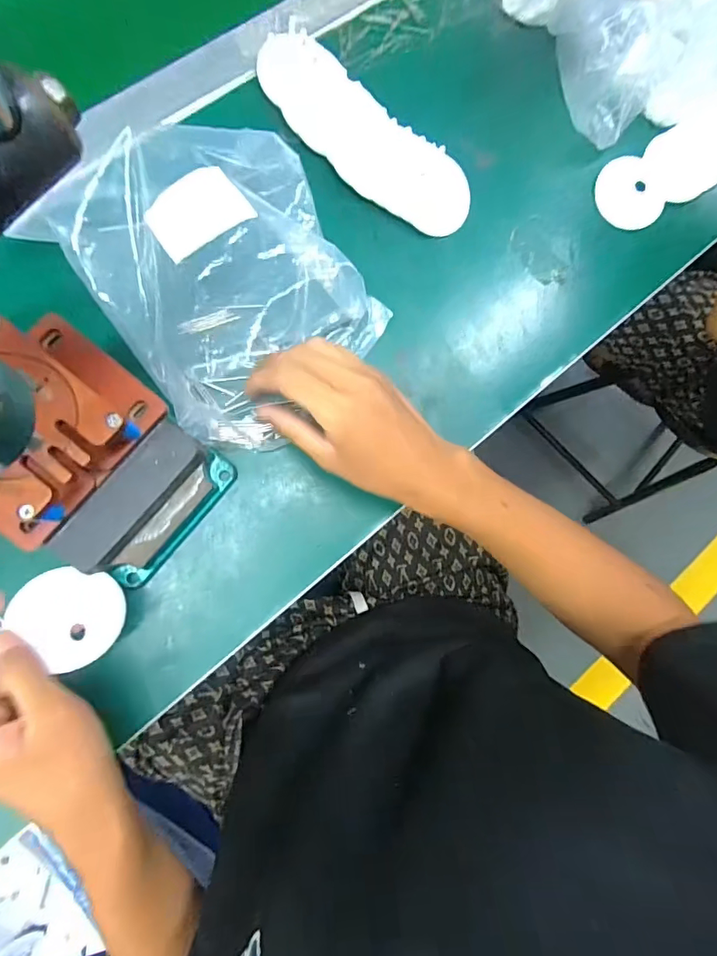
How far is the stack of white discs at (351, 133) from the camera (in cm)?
38.7
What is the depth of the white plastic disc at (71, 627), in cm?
30.2
